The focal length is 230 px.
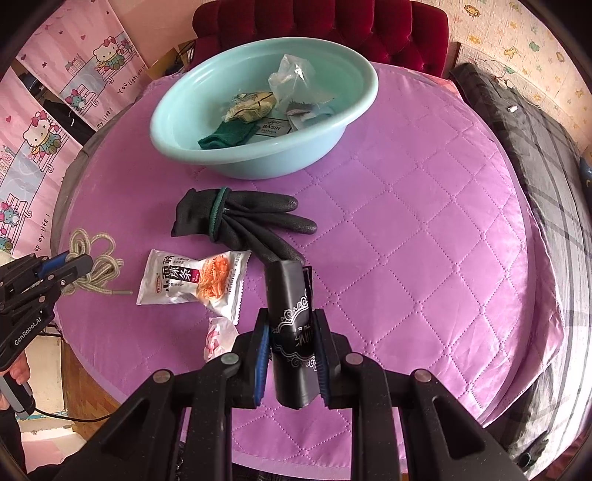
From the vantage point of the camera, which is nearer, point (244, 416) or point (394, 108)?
point (244, 416)

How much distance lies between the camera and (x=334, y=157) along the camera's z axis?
25.8cm

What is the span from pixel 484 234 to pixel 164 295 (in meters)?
0.372

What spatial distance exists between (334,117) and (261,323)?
16.1 cm

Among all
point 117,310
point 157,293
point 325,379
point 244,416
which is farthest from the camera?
point 117,310

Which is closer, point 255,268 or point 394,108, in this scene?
point 255,268

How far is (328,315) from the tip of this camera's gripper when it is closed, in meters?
0.087

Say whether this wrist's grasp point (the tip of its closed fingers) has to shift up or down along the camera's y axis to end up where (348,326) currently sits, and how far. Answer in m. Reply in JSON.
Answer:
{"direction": "down", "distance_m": 0.028}

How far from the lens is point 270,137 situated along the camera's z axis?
10.97 inches

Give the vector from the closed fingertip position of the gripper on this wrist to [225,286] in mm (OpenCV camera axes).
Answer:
(-65, -8, 82)

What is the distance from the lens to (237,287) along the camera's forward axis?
0.209 m

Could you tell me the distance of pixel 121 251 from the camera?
0.267m

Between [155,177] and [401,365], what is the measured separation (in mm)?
406

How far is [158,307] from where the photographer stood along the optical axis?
239 millimetres

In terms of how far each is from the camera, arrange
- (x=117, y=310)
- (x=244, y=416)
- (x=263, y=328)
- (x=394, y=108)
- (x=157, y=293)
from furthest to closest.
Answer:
(x=394, y=108) → (x=117, y=310) → (x=157, y=293) → (x=244, y=416) → (x=263, y=328)

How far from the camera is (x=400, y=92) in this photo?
0.913ft

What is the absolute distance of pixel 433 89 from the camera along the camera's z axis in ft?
0.895

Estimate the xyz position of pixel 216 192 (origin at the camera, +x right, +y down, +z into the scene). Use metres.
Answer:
(-0.081, -0.068, 0.227)

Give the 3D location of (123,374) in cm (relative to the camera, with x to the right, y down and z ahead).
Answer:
(-23.4, 16.4, 22.0)

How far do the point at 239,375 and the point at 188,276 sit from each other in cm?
16.9

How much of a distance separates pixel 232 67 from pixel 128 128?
283 millimetres

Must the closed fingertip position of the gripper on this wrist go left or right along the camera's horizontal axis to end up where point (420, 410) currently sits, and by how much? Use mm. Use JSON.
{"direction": "right", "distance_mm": 39}

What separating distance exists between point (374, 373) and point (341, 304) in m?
0.140

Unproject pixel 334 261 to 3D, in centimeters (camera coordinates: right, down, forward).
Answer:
(4.2, 0.4, 22.2)

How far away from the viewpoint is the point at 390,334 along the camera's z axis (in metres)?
0.192

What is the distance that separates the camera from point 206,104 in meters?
0.272

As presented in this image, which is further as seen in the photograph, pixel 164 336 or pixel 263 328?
pixel 164 336
